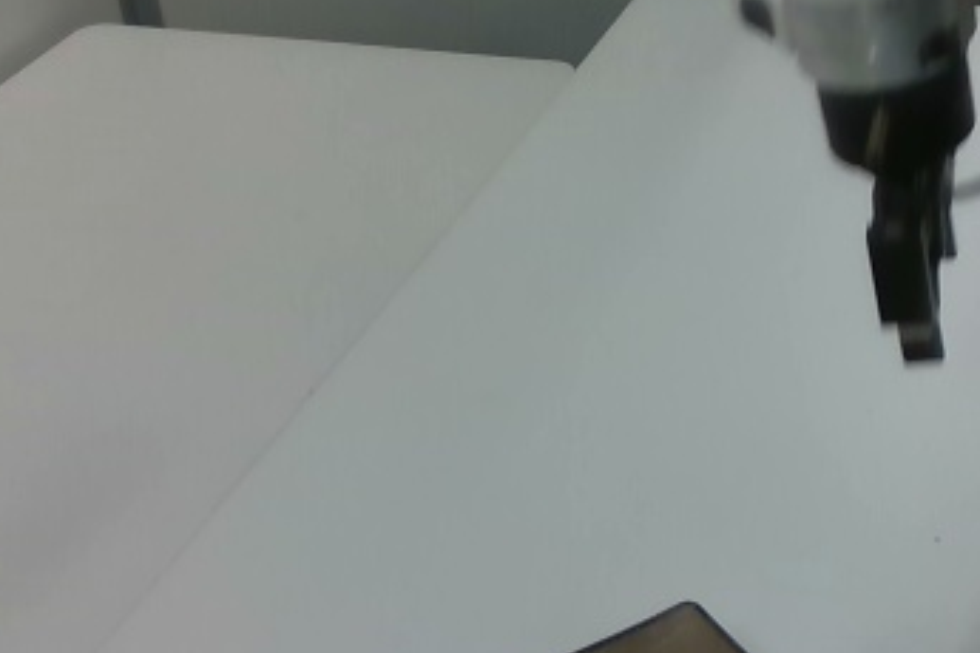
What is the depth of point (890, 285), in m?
0.874
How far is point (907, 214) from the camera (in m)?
0.874
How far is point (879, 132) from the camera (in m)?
0.853
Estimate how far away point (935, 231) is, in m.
0.892
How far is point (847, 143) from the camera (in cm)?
86.9
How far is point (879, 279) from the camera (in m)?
0.873
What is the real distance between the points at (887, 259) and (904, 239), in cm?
1.4
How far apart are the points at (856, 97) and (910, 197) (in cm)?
6.0
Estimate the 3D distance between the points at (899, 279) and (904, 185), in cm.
4.7
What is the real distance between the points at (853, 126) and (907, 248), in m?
0.066
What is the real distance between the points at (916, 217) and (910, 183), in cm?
1.8
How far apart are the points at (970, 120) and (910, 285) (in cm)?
8.8
